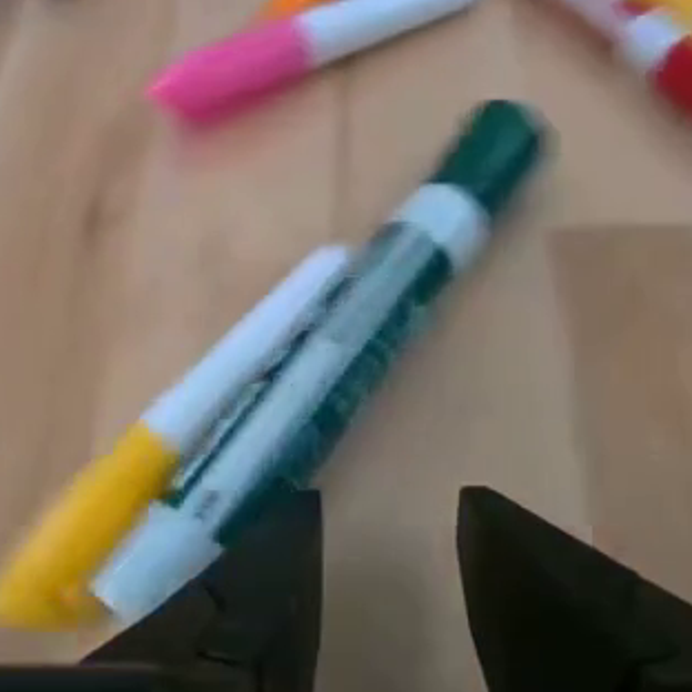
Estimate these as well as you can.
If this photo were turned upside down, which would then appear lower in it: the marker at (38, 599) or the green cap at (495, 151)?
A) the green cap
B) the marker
A)
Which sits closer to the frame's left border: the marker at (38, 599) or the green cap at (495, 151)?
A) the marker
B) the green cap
A)
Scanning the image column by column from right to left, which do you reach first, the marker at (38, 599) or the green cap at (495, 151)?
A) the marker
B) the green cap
B)
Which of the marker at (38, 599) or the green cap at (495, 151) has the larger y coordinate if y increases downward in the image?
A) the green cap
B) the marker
B)
